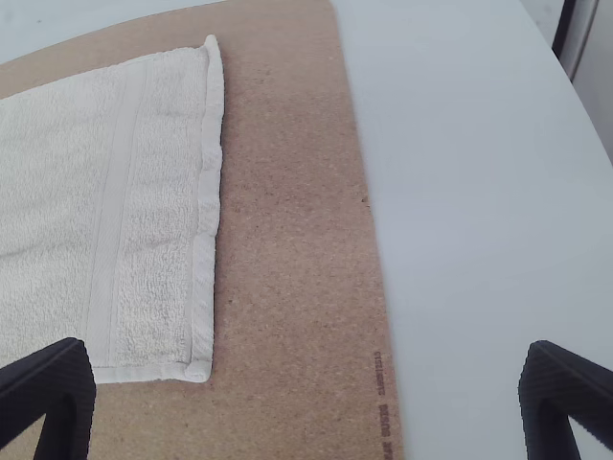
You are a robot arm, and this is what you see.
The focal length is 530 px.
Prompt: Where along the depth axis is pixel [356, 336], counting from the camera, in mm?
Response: roughly 277 mm

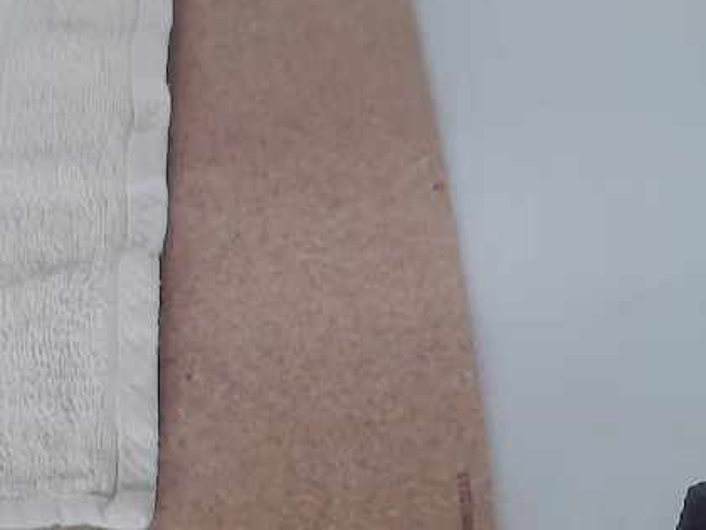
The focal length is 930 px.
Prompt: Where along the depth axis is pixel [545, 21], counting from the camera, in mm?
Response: roughly 323 mm

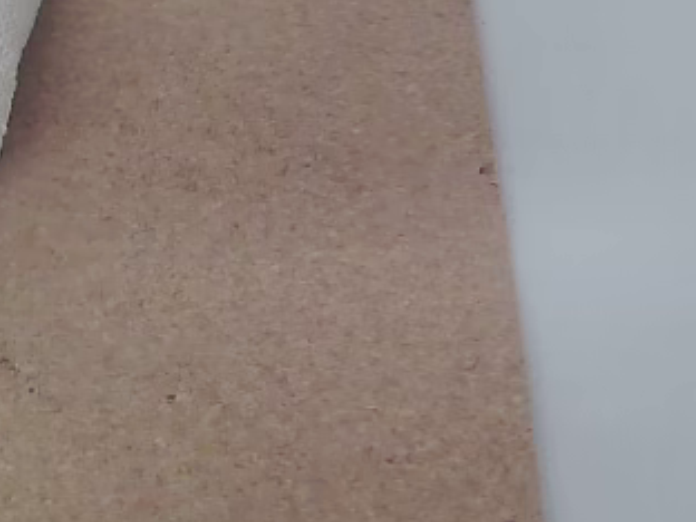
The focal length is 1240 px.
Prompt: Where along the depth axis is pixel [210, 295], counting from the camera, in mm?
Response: roughly 306 mm

